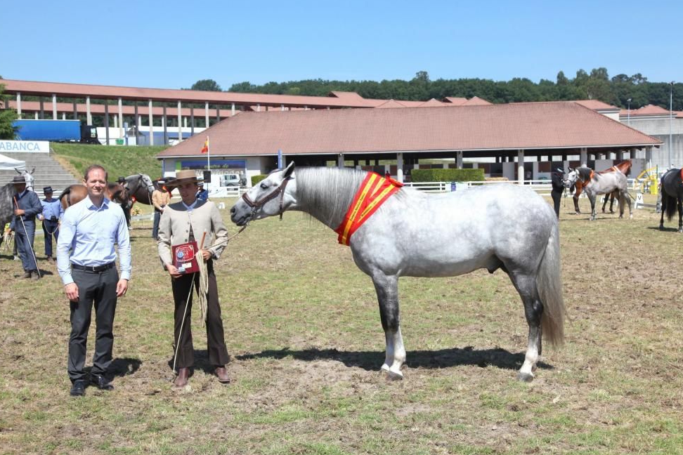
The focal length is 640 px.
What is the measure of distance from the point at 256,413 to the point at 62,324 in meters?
4.93

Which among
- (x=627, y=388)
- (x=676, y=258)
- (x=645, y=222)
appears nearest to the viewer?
(x=627, y=388)

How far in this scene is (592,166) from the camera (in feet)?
161

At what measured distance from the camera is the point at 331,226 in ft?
23.0

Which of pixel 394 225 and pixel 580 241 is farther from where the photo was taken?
pixel 580 241

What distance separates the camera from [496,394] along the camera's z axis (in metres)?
6.07

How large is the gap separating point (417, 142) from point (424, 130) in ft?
7.25

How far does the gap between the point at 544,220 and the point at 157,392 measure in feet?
14.1

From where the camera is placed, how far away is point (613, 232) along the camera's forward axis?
18.8 m

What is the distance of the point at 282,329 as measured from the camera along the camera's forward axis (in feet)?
29.4

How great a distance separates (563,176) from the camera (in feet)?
76.2

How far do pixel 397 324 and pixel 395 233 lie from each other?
0.96 meters

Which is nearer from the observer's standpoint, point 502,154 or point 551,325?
point 551,325

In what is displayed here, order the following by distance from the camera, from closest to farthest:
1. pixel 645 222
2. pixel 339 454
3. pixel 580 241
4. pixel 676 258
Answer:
pixel 339 454 → pixel 676 258 → pixel 580 241 → pixel 645 222

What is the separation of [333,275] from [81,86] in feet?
198

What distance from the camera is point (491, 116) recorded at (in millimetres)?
53071

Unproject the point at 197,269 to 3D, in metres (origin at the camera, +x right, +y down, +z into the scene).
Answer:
(-1.47, 0.43, 6.54)

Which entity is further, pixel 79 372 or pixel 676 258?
pixel 676 258

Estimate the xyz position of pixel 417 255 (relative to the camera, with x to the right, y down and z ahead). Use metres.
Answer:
(0.79, 0.29, 6.65)

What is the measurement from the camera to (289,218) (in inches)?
1112

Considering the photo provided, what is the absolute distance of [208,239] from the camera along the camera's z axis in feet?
22.1

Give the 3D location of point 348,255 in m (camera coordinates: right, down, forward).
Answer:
(0.17, 0.71, 15.93)

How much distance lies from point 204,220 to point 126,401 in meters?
1.93
